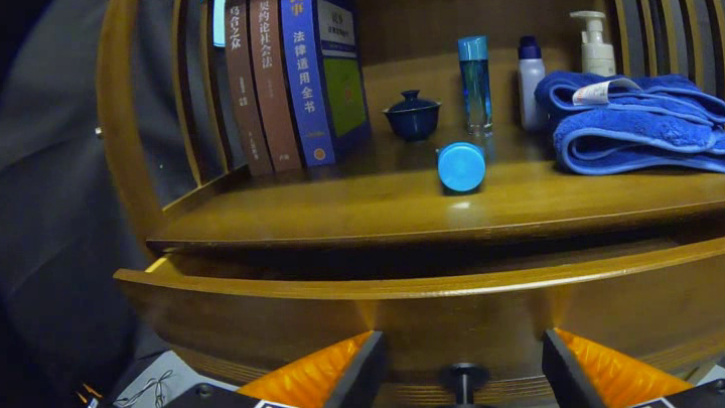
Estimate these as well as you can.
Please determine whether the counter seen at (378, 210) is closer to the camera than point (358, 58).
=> Yes.
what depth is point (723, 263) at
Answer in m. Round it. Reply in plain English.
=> Maybe 0.07 m.
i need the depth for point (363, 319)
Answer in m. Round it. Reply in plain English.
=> Estimated at 0.13 m.
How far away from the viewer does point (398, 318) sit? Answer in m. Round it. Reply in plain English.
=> That's 0.13 m.
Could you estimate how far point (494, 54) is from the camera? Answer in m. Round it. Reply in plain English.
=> The depth is 0.40 m.
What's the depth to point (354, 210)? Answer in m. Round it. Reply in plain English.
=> 0.23 m from the camera.
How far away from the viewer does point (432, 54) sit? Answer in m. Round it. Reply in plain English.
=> 0.43 m.
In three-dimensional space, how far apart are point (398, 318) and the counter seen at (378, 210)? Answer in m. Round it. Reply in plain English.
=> Around 0.10 m.
